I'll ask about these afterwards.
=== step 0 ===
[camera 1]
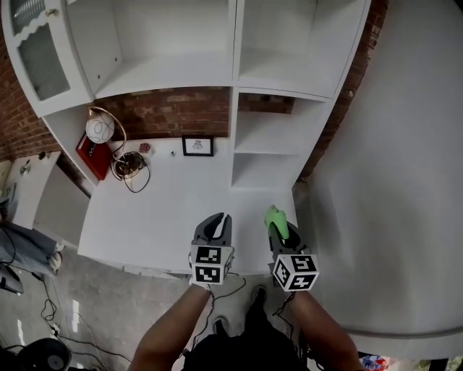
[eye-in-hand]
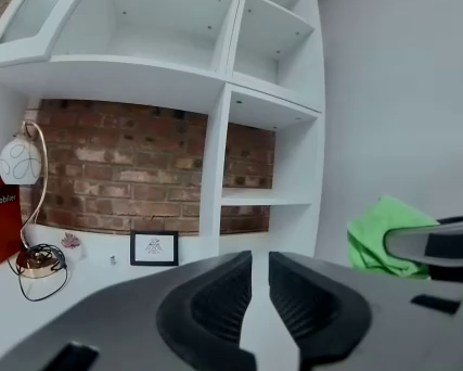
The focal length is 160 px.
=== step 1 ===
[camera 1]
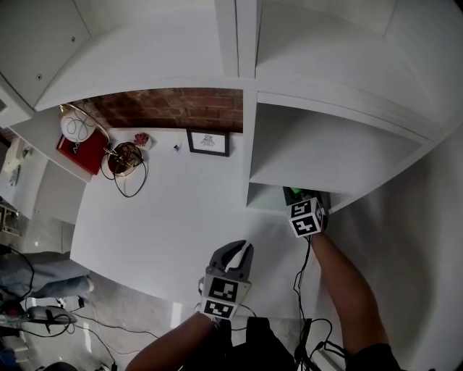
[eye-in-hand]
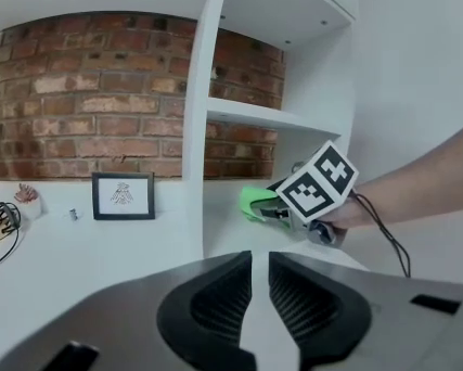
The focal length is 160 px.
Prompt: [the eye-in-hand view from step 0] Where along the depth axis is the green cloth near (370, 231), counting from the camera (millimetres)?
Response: 127 millimetres.

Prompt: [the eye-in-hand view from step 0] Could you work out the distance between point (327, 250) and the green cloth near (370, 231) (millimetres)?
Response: 757 millimetres.

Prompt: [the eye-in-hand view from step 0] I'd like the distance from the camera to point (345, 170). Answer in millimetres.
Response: 649 millimetres.

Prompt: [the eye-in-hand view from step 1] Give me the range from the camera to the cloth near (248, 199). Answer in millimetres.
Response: 336 millimetres.

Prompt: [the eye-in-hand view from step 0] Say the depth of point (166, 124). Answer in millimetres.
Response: 569 millimetres.

